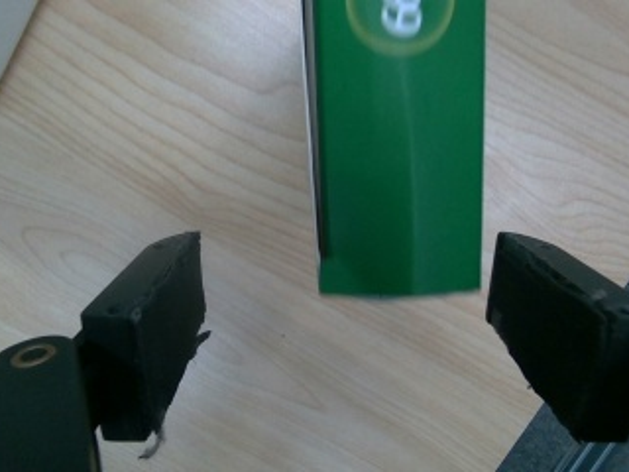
Q1. depth of the point at <486, 370>
(Unit: centimeters) A rough figure will do. Number only.
A1. 22

Q2. Can you measure the point at <319, 441> to the point at <521, 48> (centimeters)? A rough figure will do. Number only.
A2. 22

Q3. What's the distance to the point at <490, 376> from the camera position (centimeters)? A rough figure will do. Number only.
A3. 22

Q4. Depth to the point at <521, 48>, please. (Unit: centimeters) A rough figure will do. Number only.
A4. 20

Q5. What's the camera's distance to the point at <409, 172> (centimeters)? A rough figure will do. Number only.
A5. 7

